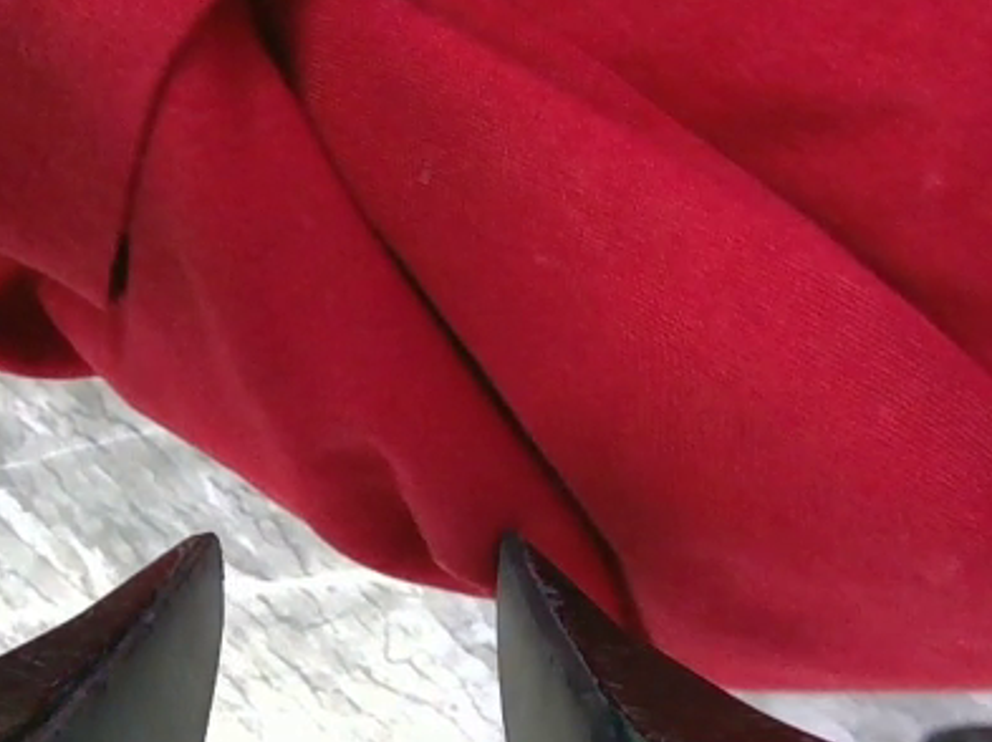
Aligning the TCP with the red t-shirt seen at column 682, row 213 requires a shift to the right.
